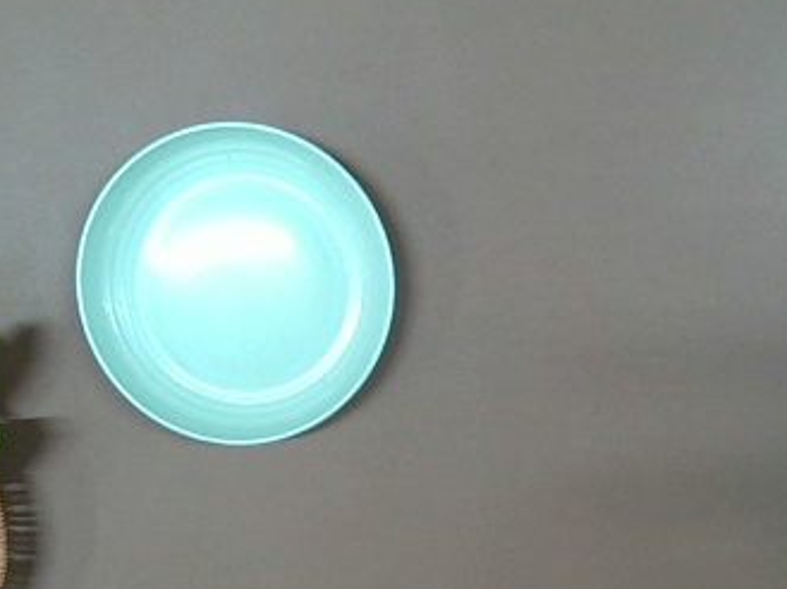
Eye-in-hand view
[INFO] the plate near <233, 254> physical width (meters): 0.196
